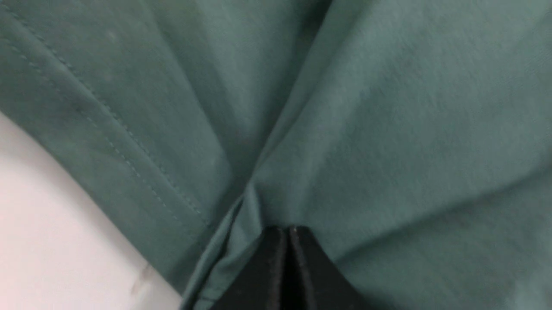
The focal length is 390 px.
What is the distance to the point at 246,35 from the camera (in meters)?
0.114

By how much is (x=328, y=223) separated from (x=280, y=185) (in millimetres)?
19

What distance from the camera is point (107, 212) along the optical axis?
0.112 meters

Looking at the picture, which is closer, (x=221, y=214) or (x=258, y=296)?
(x=258, y=296)

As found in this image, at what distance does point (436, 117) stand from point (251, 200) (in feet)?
0.199

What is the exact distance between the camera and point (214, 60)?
0.112 m

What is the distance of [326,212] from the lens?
11.5 centimetres

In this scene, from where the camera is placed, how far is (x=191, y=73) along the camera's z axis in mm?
113

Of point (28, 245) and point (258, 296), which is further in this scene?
point (28, 245)

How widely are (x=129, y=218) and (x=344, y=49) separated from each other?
0.079 metres

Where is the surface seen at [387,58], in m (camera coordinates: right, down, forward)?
(0.032, -0.030, 0.114)

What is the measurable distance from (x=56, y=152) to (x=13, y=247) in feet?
0.091

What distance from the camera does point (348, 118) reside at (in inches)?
4.46

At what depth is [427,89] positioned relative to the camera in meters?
0.117

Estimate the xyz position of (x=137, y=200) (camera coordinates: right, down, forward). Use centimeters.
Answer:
(-4.1, 1.2, 11.5)

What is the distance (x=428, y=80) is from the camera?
117mm

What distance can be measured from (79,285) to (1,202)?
0.101 feet

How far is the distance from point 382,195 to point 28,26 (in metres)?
0.113

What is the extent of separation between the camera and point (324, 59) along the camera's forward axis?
0.113 metres

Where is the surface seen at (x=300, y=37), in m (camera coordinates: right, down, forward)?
(0.007, -0.038, 0.119)
